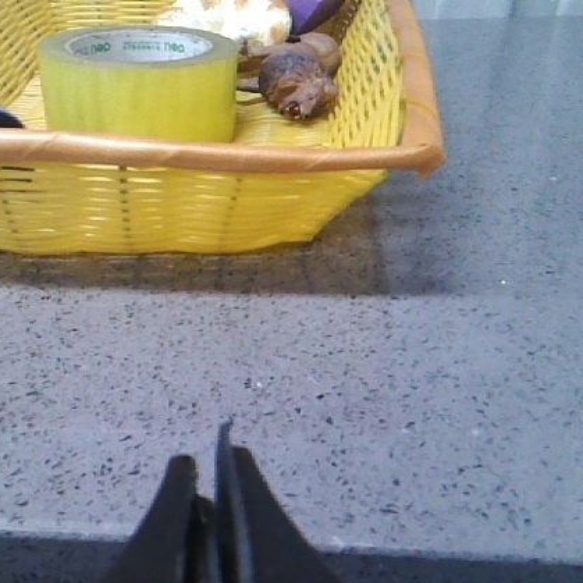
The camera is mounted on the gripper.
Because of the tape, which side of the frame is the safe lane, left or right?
right
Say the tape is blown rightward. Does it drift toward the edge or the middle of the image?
the middle
